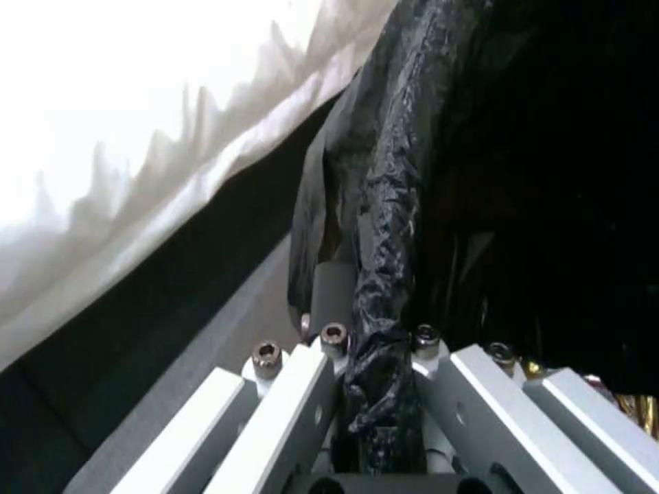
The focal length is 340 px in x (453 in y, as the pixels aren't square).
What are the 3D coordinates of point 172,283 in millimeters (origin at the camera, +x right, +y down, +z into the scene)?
(-171, 27, 362)

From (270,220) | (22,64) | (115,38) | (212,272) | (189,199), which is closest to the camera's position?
(22,64)

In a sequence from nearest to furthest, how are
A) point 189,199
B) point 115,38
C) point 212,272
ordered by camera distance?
point 115,38 < point 189,199 < point 212,272

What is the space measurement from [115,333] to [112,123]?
0.505 feet

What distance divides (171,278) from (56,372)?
11.3 cm

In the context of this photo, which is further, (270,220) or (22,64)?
(270,220)

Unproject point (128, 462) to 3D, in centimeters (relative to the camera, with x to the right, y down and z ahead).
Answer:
(-19.8, 15.6, 32.7)

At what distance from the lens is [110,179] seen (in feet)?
0.823

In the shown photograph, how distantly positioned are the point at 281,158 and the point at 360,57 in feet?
0.576

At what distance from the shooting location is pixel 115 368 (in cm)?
32.5

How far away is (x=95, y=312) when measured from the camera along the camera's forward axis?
302mm

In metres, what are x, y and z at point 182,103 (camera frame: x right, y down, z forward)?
(-0.129, -0.096, 0.293)

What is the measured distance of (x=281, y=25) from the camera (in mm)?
379

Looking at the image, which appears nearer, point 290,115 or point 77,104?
point 77,104

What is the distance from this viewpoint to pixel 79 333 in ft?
0.968

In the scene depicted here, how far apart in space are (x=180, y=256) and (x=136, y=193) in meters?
0.105

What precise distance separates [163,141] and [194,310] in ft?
0.538

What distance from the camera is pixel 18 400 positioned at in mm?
270

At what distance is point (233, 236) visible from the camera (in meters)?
0.426

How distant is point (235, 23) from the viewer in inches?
13.09

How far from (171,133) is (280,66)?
0.493 ft

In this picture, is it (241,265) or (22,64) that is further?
(241,265)

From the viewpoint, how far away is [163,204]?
0.960ft
